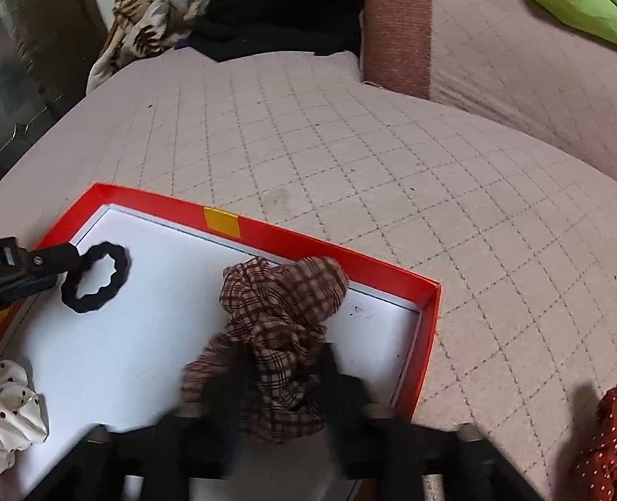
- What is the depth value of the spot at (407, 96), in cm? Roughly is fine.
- The spot at (407, 96) sits about 33 cm away.
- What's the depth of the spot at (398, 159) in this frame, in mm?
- Roughly 244 mm from the viewpoint.
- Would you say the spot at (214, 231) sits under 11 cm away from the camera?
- nope
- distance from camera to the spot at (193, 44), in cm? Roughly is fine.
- Somewhere near 46 cm.
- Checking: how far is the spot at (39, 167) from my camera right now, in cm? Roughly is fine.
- Around 32 cm.
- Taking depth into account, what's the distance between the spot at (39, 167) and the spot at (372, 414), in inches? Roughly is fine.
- Best guess: 20 in.
